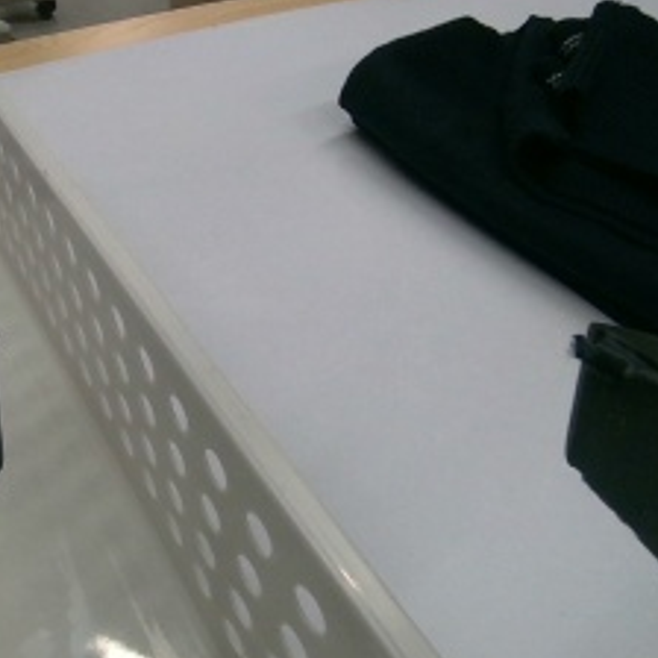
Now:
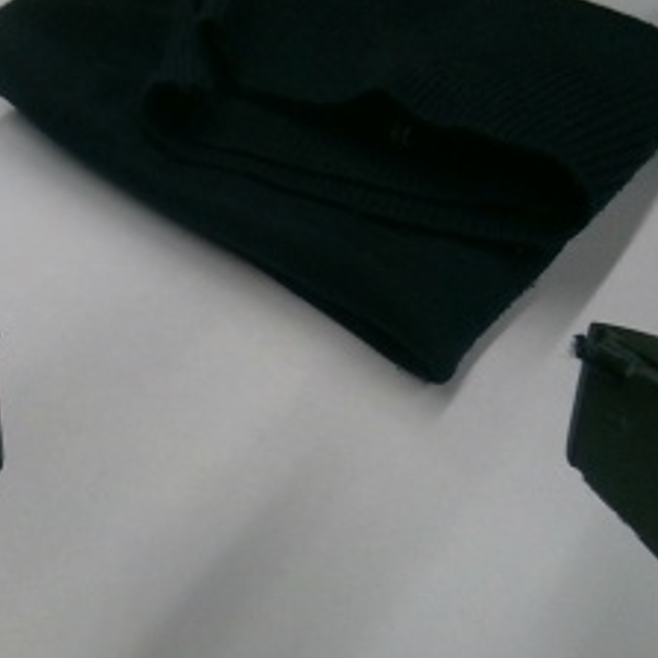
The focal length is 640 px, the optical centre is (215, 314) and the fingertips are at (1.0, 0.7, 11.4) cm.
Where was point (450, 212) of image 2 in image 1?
out of view
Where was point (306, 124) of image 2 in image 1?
[644, 191]
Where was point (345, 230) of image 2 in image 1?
out of view
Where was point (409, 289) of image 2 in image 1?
out of view
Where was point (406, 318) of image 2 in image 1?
out of view
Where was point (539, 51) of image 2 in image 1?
out of view
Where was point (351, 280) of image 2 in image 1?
out of view
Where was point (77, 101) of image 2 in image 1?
[443, 133]
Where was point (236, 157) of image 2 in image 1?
[583, 205]
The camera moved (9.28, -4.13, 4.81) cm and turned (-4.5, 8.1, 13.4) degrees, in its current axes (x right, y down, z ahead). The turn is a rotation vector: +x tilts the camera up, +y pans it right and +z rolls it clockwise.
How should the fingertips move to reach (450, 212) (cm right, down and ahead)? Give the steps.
In image 1: out of view, so can't triangulate
Estimated depth ~ 21.0 cm
Right of the camera = (x - centre x) * depth / focal length = (450 - 215) * 21.0 / 640 = 7.7 cm
Down from the camera = (y - centre y) * depth / focal length = (212 - 314) * 21.0 / 640 = -3.3 cm
Offset = (right, down, depth) - fingertips = (7.7, -3.3, 21.0) - (1.0, 0.7, 11.4) = (6.7, -4.0, 9.6) cm
Between the fingers? no
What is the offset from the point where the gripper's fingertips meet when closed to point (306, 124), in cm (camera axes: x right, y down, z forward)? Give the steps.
In image 1: (644, 191)
Lens distortion: small
Corrected for the turn = (644, 191) rotated by (4.5, -8.1, -13.4) degrees = (490, 68)
Shift in x = 490 - 306 = 184 px
Pixels from centre = 490 - 215 = 275 px
Depth = (focal length * move right - pixels from centre * move ahead) / shift = (640 * 9.28 - 275 * 4.81) / 184 = (5939.2 - 1322.75) / 184 = 4616.45 / 184 = 25.1 cm
Right of the camera = (x - centre x) * depth / focal length = (306 - 215) * 25.1 / 640 = 3.6 cm
Down from the camera = (y - centre y) * depth / focal length = (124 - 314) * 25.1 / 640 = -7.5 cm
Offset = (right, down, depth) - fingertips = (3.6, -7.5, 25.1) - (1.0, 0.7, 11.4) = (2.6, -8.2, 13.7) cm
Between the fingers? no
